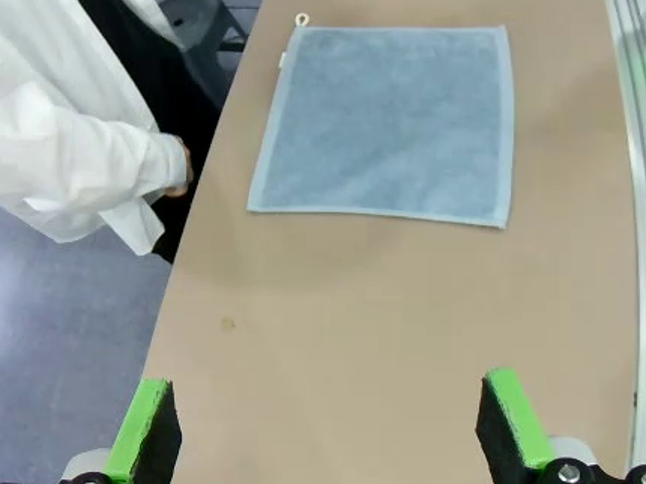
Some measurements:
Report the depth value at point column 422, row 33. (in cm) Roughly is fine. 80
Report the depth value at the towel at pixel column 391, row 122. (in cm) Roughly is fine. 75
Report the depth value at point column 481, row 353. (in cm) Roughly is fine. 60
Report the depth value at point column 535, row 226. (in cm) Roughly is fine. 64
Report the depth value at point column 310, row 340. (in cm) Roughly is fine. 65
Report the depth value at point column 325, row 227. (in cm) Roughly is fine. 70
